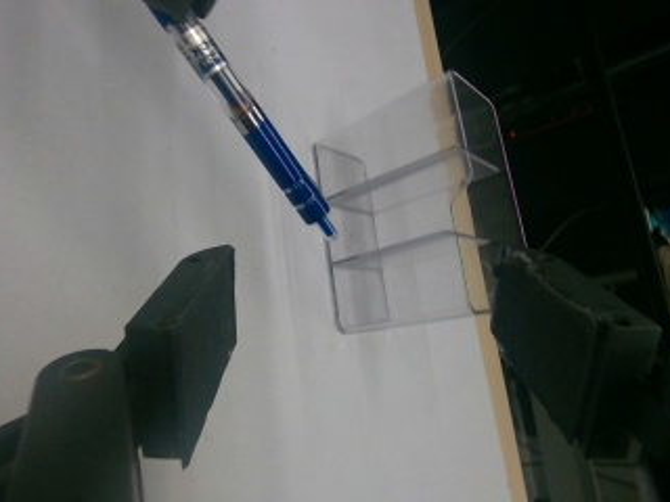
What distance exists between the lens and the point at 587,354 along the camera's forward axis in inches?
2.80

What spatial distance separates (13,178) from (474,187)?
236 millimetres

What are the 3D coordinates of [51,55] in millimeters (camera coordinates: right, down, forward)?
(-115, -79, 180)

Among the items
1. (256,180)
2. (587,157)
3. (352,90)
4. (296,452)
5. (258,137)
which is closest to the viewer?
(258,137)

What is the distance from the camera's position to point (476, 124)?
0.28m

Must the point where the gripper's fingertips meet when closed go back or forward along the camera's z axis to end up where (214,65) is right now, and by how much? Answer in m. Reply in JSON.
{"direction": "forward", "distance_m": 0.042}

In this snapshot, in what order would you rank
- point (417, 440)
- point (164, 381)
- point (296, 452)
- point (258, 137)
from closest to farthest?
point (164, 381) → point (258, 137) → point (296, 452) → point (417, 440)

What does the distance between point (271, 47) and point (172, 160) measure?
12.4 centimetres

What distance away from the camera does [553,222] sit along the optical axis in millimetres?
1678

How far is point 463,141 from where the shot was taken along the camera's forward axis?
0.23 meters

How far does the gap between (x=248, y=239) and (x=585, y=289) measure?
183 millimetres

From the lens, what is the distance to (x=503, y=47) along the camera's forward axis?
142.6cm

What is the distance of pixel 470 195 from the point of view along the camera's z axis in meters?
0.28

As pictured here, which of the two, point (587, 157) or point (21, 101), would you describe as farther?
point (587, 157)

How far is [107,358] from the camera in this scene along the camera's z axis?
64 millimetres

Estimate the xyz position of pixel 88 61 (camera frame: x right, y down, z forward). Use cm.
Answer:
(-10.6, -8.2, 19.2)

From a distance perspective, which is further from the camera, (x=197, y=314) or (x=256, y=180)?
(x=256, y=180)

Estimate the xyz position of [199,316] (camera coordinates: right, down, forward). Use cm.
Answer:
(-2.3, 1.1, 7.6)

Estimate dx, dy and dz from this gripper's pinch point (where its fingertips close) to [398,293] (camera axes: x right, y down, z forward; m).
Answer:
(0.028, 0.017, 0.135)

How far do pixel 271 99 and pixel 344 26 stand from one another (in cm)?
13.9

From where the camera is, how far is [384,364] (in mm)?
305

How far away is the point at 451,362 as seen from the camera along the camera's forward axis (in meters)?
0.38

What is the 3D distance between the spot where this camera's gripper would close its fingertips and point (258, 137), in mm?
78

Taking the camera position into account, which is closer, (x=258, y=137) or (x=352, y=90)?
(x=258, y=137)

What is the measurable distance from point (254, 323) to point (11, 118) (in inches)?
5.25

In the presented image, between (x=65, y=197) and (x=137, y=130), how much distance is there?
0.05m

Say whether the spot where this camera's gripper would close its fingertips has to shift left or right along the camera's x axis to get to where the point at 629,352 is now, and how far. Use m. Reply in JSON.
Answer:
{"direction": "right", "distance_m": 0.038}
